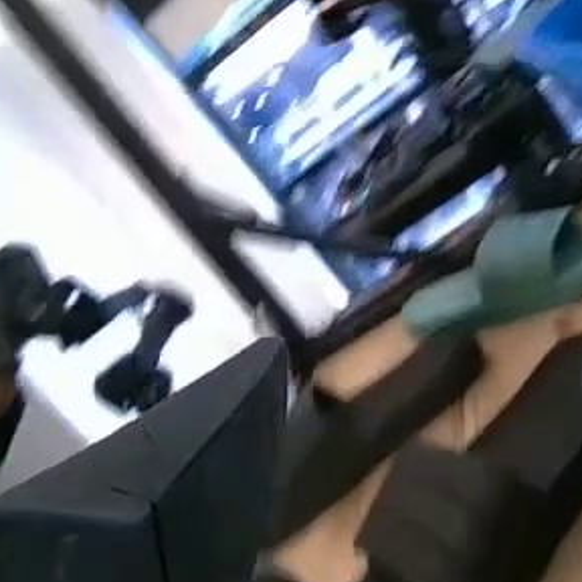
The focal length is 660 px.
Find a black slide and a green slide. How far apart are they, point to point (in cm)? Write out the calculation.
Black slide: at (475, 510), depth ≈ 35.2 cm
Green slide: at (546, 257), depth ≈ 56.6 cm
Difference in the image plane ≈ 16.2 cm
Depth difference = 56.6 - 35.2 = 21.4 cm
Total distance = √(difference in the image plane² + depth difference²) = √(16.2² + 21.4²) = 26.8 cm
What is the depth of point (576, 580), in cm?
32.5
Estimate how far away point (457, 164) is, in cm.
107.0
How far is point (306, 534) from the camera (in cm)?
52.3
